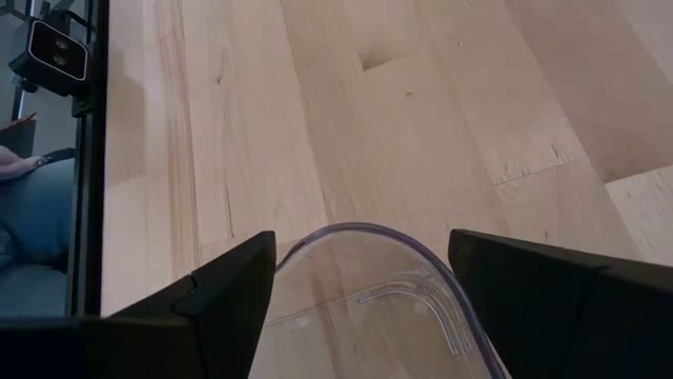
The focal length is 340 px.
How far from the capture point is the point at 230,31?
284mm

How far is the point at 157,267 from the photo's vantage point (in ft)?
0.80

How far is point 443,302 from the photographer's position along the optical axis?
6.93 inches

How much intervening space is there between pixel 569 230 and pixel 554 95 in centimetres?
7.4

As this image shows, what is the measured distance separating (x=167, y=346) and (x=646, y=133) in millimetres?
219

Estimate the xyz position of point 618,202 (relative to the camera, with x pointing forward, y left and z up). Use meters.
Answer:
(0.163, -0.137, -0.007)

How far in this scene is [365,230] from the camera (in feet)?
0.66

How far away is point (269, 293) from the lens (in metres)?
0.10

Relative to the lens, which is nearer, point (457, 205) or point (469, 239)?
point (469, 239)

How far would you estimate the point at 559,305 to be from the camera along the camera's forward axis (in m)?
0.06

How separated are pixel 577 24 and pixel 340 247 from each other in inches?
7.33

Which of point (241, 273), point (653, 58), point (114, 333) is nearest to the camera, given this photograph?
point (114, 333)

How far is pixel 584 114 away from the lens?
7.03 inches

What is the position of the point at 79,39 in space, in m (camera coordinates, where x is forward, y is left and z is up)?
(0.344, 0.260, 0.151)

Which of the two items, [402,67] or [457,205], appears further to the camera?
[402,67]

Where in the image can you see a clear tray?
(367,284)

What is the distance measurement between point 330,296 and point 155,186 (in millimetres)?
166

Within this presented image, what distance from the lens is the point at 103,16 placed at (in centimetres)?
35.8
